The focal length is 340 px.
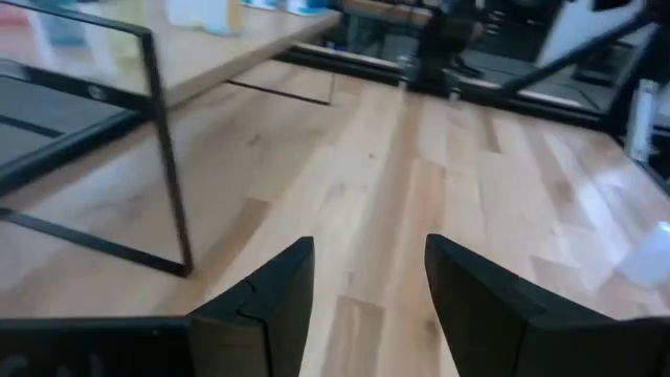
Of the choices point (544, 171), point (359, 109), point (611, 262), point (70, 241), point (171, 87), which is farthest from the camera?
point (359, 109)

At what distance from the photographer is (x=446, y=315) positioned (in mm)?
89

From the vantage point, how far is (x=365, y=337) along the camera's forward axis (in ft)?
0.805

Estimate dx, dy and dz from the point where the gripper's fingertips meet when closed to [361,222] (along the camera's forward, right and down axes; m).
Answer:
(0.239, 0.014, 0.012)

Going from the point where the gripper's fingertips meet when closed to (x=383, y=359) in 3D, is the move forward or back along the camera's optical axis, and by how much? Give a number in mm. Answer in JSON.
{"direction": "forward", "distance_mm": 124}

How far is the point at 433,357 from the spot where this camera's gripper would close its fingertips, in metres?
0.174

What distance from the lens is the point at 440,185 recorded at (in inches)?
16.80

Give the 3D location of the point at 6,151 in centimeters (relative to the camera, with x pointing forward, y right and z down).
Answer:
(33.1, -32.6, -4.0)

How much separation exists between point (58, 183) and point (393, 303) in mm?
344

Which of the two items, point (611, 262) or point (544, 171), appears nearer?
point (611, 262)

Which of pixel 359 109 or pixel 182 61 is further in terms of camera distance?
pixel 359 109

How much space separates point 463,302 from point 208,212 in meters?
0.296

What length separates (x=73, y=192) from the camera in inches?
12.91

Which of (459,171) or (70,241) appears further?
(459,171)

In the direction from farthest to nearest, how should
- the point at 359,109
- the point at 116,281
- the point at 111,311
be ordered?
the point at 359,109
the point at 116,281
the point at 111,311

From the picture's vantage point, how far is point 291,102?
22.75 inches

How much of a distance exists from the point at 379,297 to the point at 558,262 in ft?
0.655

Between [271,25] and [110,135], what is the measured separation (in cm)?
24.0

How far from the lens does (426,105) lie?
0.655 metres

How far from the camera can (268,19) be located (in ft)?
1.261

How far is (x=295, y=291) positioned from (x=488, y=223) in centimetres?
34.5

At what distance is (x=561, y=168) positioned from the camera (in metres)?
0.513

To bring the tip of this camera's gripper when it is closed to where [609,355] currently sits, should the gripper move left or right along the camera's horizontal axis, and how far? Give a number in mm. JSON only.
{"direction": "right", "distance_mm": 24}

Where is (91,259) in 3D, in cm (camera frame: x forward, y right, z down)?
(26.9, -19.7, 5.4)

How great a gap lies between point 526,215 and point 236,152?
360 millimetres

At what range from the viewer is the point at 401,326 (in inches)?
10.13

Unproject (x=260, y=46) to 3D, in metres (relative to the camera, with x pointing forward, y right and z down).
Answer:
(0.290, -0.067, -0.125)
